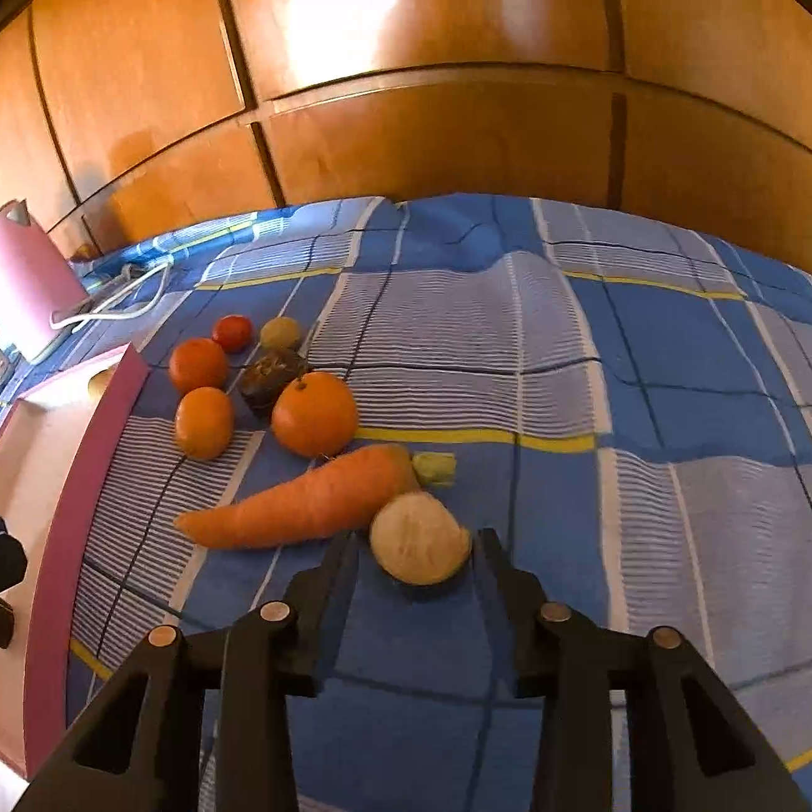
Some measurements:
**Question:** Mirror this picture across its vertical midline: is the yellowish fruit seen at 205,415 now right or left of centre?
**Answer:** right

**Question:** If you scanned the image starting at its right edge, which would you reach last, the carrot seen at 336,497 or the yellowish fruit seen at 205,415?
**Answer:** the yellowish fruit

